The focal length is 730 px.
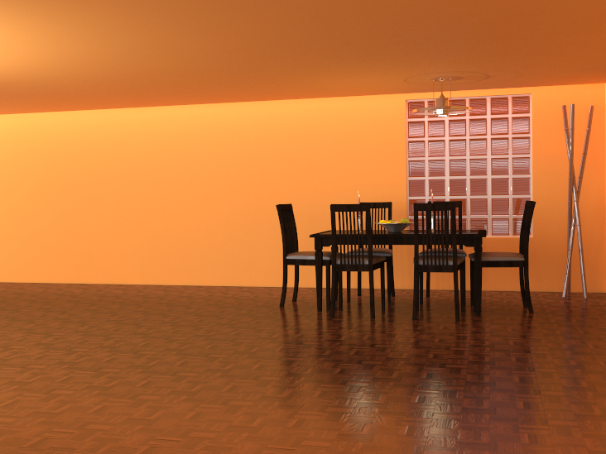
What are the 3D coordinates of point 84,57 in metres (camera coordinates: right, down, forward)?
(-1.31, -1.02, 4.38)

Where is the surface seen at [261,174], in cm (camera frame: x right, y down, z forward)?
(-40, -51, 698)

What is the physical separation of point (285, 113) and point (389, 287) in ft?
6.78

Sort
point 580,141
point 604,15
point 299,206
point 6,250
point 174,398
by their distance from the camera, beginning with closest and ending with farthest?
point 174,398
point 604,15
point 580,141
point 299,206
point 6,250

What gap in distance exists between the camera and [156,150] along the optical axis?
7.24m

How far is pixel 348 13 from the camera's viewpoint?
11.3 ft

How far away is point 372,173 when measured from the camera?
6.72 metres

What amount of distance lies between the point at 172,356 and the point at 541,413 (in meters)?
1.98

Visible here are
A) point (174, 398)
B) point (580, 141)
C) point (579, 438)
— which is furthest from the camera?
point (580, 141)

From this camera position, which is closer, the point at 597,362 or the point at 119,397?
the point at 119,397

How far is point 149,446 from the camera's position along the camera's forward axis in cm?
254

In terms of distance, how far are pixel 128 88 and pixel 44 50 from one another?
4.93ft

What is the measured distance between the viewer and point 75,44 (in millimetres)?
3996

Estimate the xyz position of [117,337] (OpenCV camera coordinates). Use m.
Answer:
(-1.15, 0.69, 4.54)

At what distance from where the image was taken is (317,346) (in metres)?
4.19

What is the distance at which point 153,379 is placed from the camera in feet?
11.4

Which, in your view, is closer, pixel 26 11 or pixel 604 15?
pixel 26 11

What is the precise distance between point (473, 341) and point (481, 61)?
1.82m

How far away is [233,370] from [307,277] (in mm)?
3315

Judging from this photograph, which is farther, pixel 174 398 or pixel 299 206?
pixel 299 206

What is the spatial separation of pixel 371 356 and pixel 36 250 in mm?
4885

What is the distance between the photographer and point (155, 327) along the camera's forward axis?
490 cm

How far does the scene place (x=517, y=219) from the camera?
21.2ft
